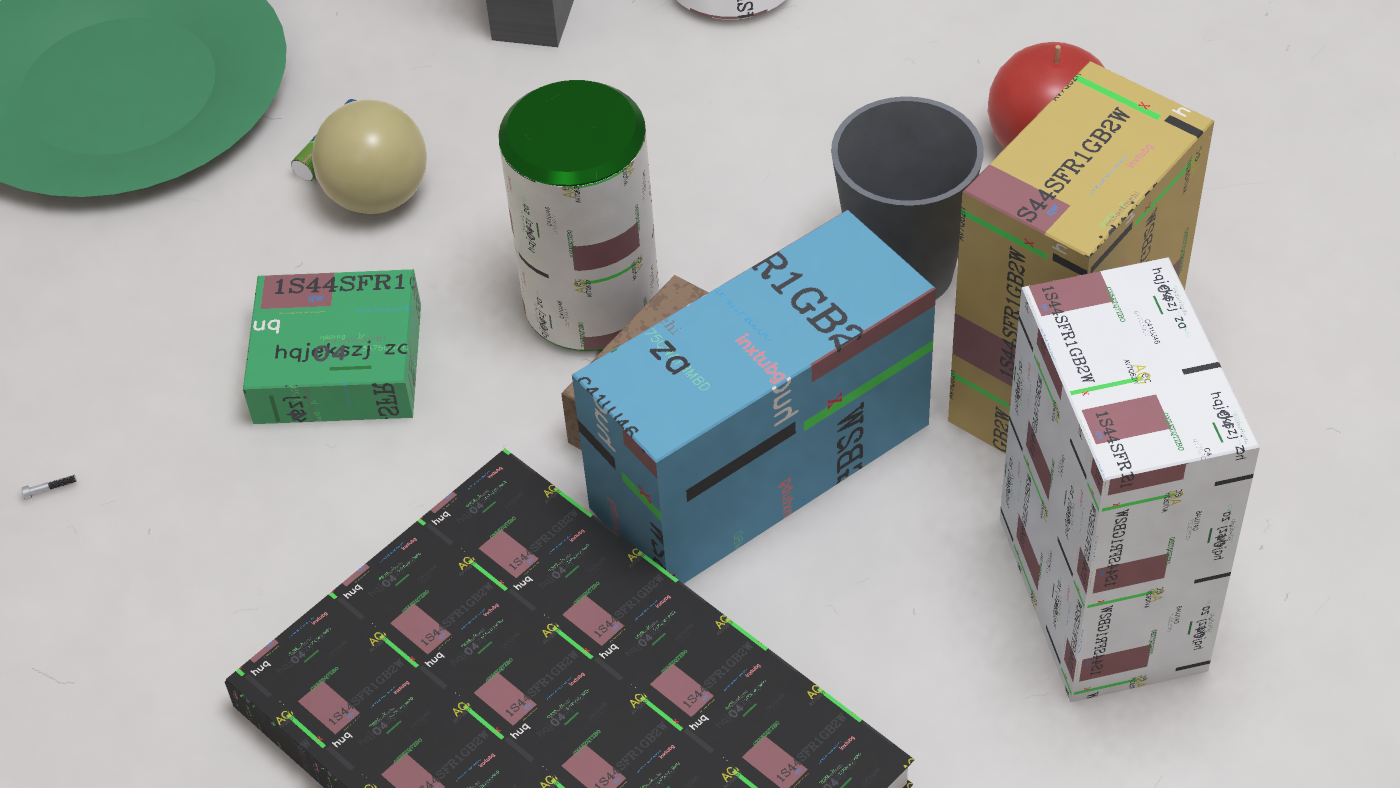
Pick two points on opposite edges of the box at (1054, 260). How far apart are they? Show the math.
Physical size ~ 15.7 cm
Endpoints: (951, 366), (1197, 113)
Size in the image = sqrt((1197 - 951)**2 + (366 - 113)**2) = 353 px
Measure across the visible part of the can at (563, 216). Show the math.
Physical size ~ 6.4 cm
Endpoints: (511, 221), (652, 209)
Size in the image = sqrt((652 - 511)**2 + (221 - 209)**2) = 142 px
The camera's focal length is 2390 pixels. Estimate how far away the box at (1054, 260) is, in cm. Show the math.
Depth = focal length * physical size / size in the image = 2390 * 15.7 / 353 = 106.3 cm
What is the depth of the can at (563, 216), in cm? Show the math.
Depth = focal length * physical size / size in the image = 2390 * 6.4 / 142 = 107.7 cm
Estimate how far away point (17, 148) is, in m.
1.232
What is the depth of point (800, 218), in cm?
119.3
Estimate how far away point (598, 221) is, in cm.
107.1
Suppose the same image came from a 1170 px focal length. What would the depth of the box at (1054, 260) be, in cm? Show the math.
Depth = focal length * physical size / size in the image = 1170 * 15.7 / 353 = 52.0 cm
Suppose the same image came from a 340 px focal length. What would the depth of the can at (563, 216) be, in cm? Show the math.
Depth = focal length * physical size / size in the image = 340 * 6.4 / 142 = 15.3 cm
